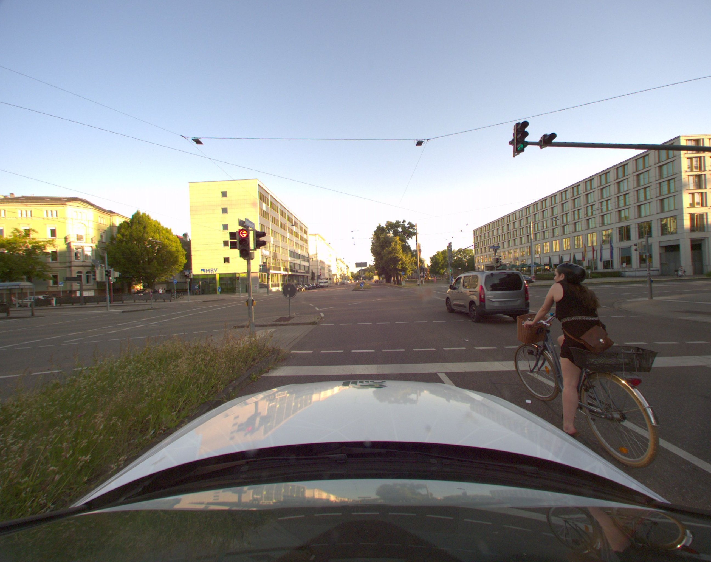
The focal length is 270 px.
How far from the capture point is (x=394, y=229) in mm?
66837

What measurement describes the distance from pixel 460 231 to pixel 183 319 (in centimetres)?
2126

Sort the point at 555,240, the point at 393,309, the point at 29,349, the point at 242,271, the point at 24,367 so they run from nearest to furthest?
the point at 24,367, the point at 29,349, the point at 393,309, the point at 242,271, the point at 555,240

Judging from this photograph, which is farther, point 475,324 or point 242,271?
point 242,271

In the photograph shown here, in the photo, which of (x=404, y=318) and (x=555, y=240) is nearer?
(x=404, y=318)

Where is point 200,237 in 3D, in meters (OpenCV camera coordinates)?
(-32.25, -8.34, 53.62)

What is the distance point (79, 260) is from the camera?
150 ft

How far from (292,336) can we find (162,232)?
54.5 meters

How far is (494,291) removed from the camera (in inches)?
340

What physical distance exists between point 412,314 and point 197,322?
10.3 metres

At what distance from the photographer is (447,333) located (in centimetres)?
767

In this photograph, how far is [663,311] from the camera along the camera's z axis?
1074 centimetres

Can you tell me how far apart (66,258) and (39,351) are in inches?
2091

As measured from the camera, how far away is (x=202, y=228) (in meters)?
53.6

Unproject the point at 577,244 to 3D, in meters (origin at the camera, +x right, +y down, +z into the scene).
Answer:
(53.89, -8.48, 66.24)

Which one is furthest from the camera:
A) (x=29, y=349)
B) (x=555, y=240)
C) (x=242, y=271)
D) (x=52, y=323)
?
(x=555, y=240)

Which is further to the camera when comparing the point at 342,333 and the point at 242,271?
the point at 242,271

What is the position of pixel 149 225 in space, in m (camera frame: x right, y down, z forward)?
(-37.98, -9.63, 47.81)

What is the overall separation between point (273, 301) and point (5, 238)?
2076 inches

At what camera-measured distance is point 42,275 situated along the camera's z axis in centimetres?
4150

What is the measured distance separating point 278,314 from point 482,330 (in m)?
9.78

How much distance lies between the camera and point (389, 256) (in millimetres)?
59459

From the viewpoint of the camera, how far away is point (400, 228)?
216 ft
